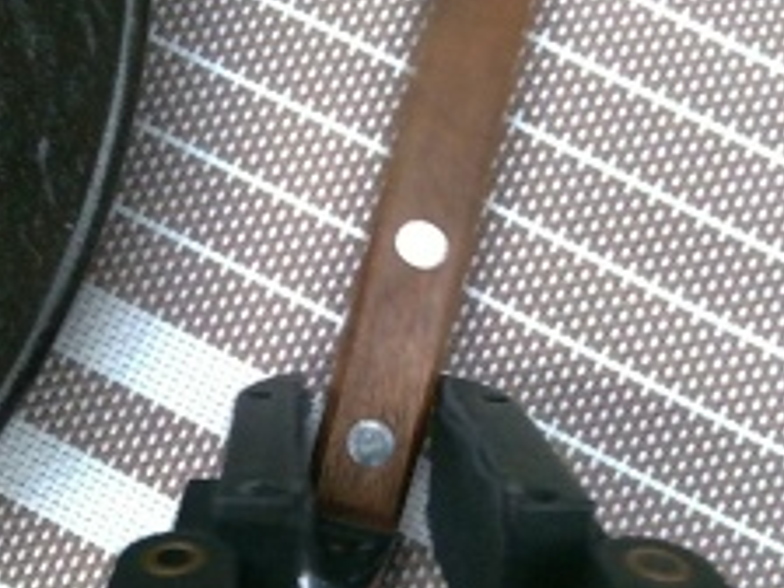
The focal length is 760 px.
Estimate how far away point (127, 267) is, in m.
0.12
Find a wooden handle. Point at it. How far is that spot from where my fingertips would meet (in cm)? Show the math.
Where the fingertips would meet: pixel (353, 425), depth ≈ 11.2 cm
Wooden handle: pixel (449, 117), depth ≈ 9.0 cm
Ahead = object depth - fingertip depth = 9.0 - 11.2 = -2.2 cm
Right of the fingertips ≈ 1.0 cm
Down from the fingertips ≈ -3.8 cm
Straight-line distance = √(ahead² + right² + down²) = √((-2.2)² + 1.0² + (-3.8)²) = 4.5 cm
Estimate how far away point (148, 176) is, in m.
0.12
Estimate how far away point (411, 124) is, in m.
0.09
